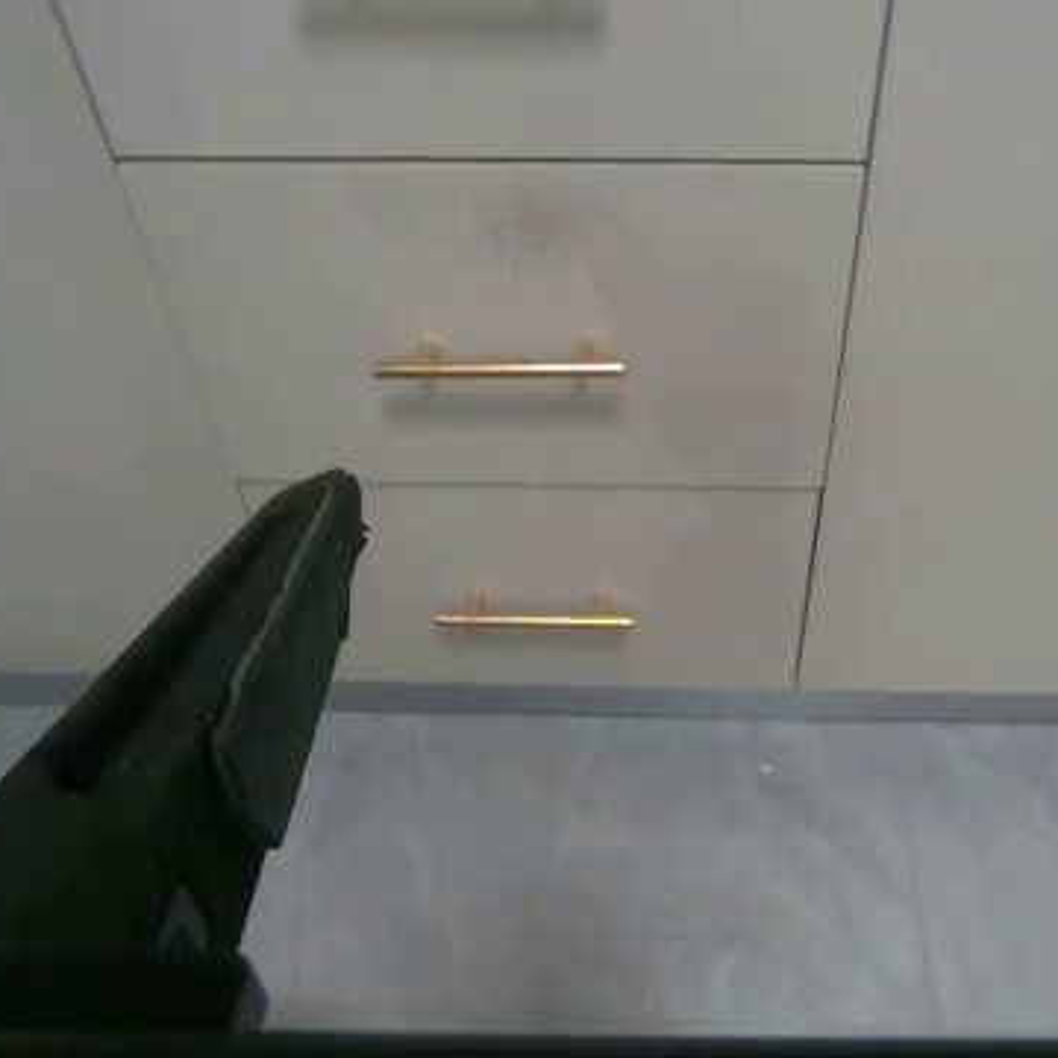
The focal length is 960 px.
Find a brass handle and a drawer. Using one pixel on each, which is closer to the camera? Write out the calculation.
Brass handle: at (556, 621), depth: about 76.5 cm
Drawer: at (327, 263), depth: about 55.5 cm
Depths: 55.5 < 76.5
Closer to the camera: drawer
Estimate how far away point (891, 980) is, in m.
0.674
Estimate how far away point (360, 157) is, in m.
0.512
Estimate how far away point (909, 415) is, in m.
0.622
